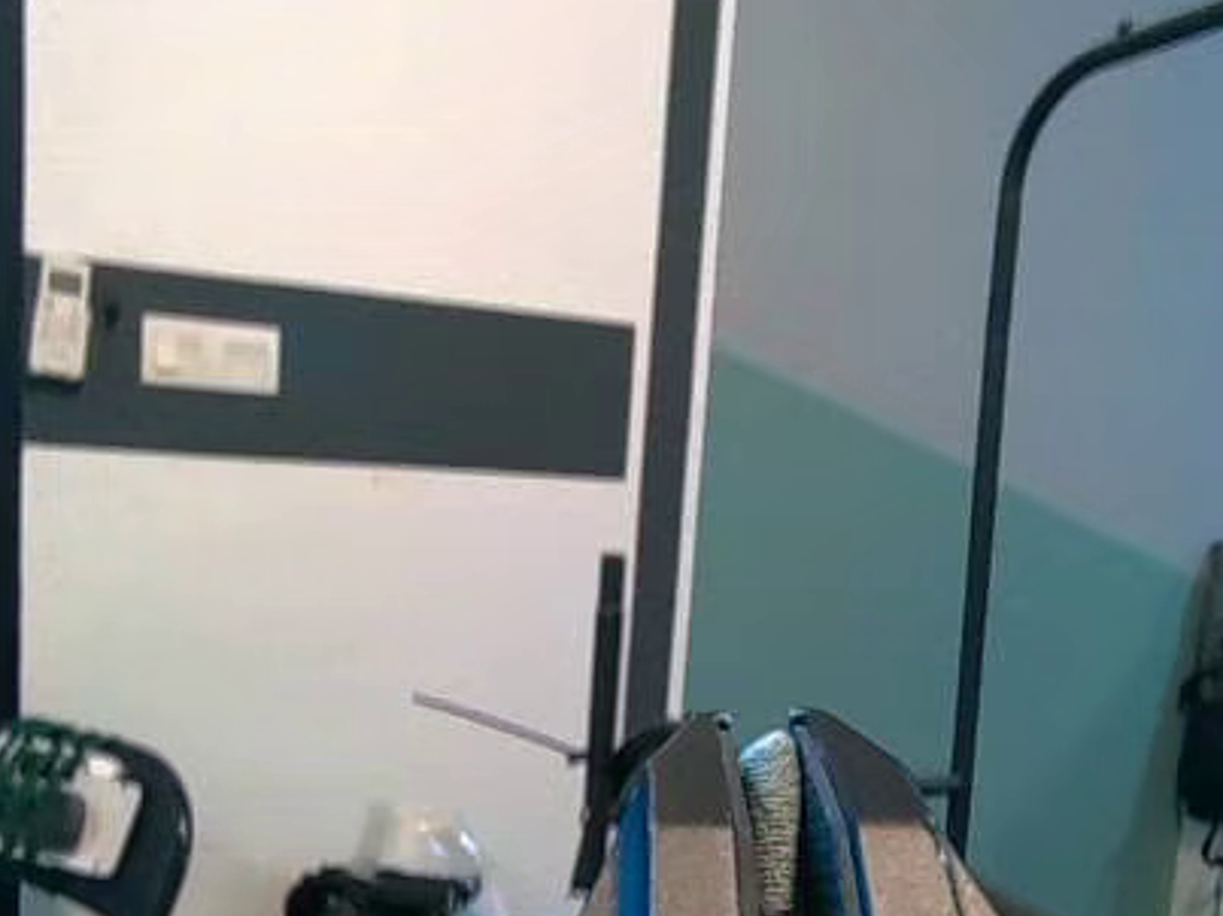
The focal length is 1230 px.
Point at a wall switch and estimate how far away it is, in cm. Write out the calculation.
Location: (189, 353)
Edges: (142, 348), (278, 361)
Size in pixels = sqrt((278 - 142)^2 + (361 - 348)^2) = 137 px
True size ≈ 15.0 cm
Distance from the camera = focal length * true size / size in pixels = 1230 * 15.0 / 137 = 134.7 cm
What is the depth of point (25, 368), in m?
1.348
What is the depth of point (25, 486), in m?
1.369
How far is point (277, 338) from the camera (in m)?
1.443
